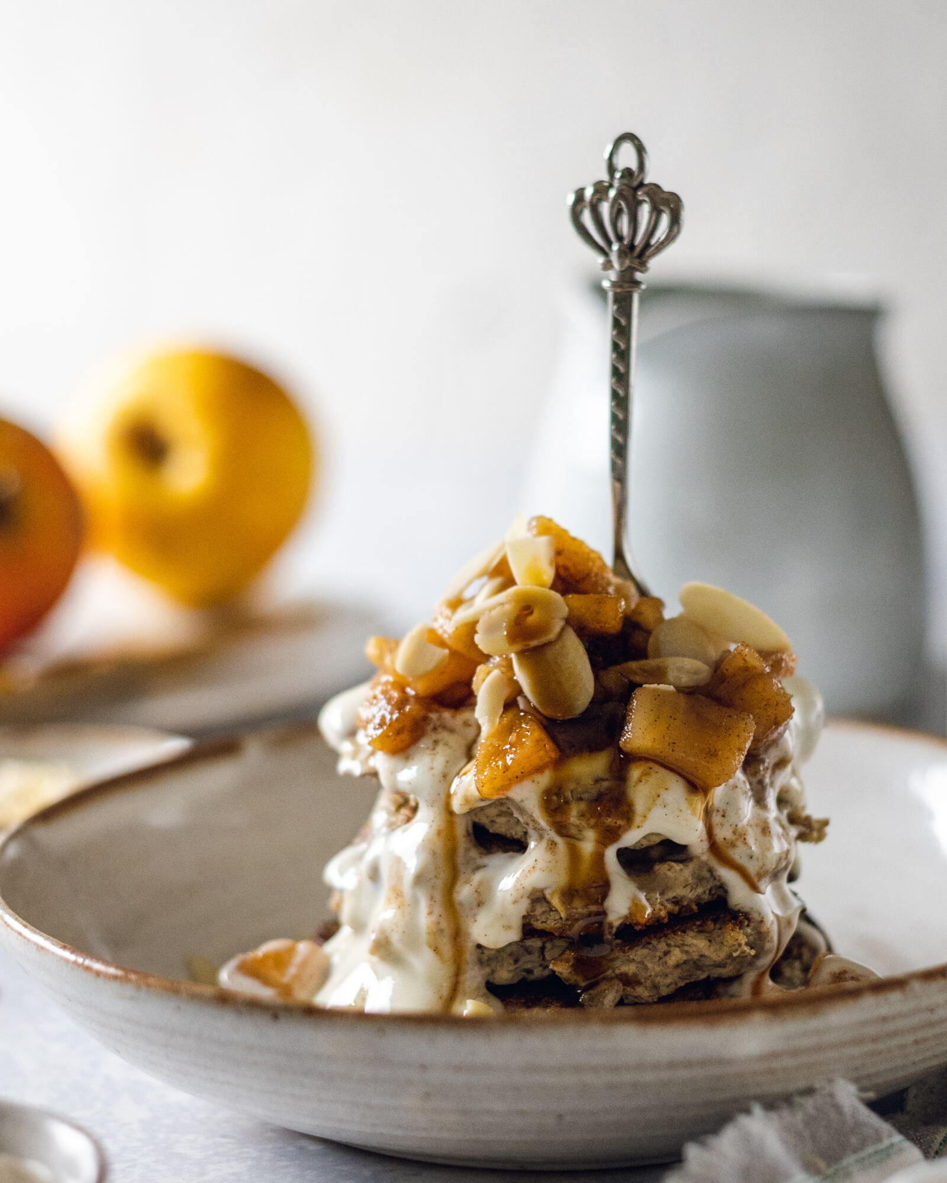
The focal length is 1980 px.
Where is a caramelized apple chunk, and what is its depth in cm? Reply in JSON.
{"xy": [686, 734], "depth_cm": 32.2}
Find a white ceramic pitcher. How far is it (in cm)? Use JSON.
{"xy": [756, 477], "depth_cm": 50.6}
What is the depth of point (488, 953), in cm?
32.8
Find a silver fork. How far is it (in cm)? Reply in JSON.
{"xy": [626, 259], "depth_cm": 35.2}
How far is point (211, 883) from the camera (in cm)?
40.8
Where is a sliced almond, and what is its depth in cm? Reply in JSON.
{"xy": [731, 616], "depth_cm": 34.5}
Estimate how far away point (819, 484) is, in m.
0.51
